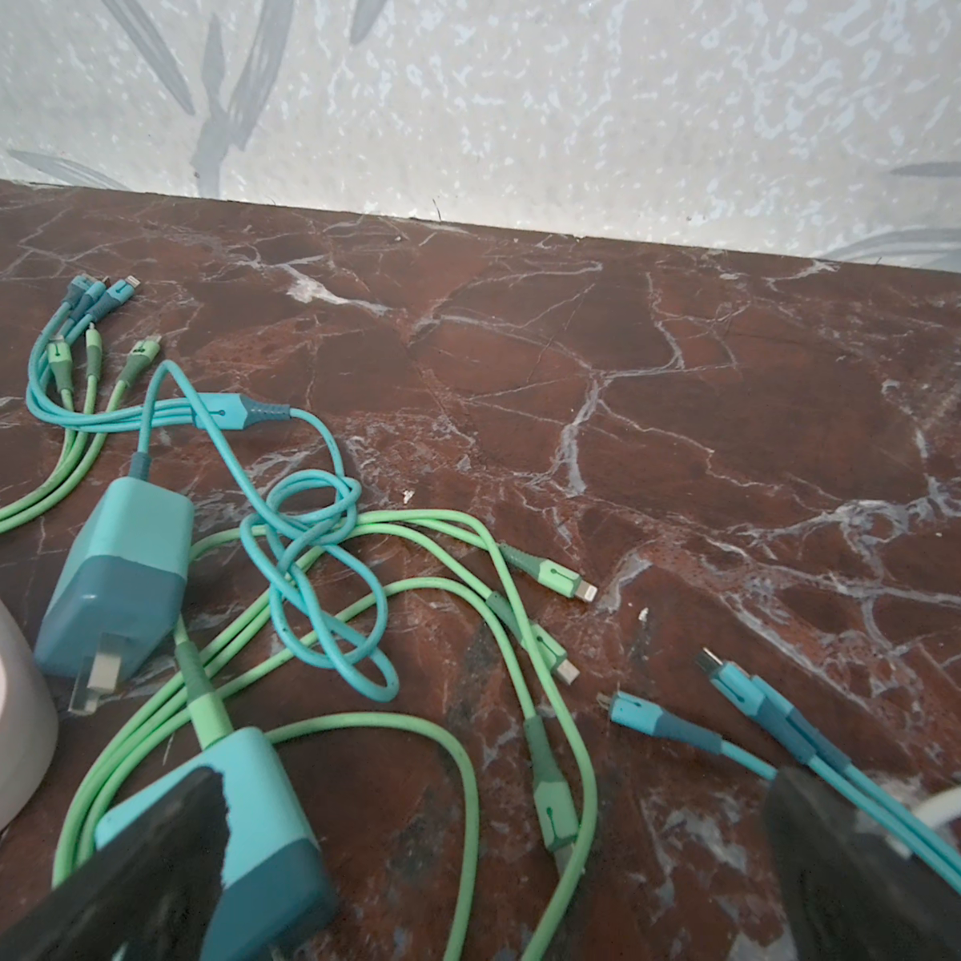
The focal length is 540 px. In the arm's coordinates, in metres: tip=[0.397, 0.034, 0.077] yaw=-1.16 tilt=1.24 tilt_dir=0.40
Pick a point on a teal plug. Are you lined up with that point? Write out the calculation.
Teal plug: pixel (115, 605)
Where the gripper would land if lowered straight down: (474, 877)
Error right in the picture ~ -0.099 m
Error up in the picture ~ 0.052 m
Picture right, in the arm's axes = (cos(yaw), sin(yaw)) = (cos(-1.16), sin(-1.16)) = (0.399, -0.917)
Picture up, in the arm's axes = (-sin(yaw), cos(yaw)) = (0.917, 0.399)
Move = error right * picture right + error up * picture up = -0.099 * (0.399, -0.917) + 0.052 * (0.917, 0.399) = (0.008, 0.112) m
Target = tip + move = (0.397, 0.034) + (0.008, 0.112) = (0.405, 0.146) m
Length of the move = sqrt(0.008**2 + 0.112**2) = 0.112 m
Lined up (within 0.02 m)? 0.112 >= 0.02, so no
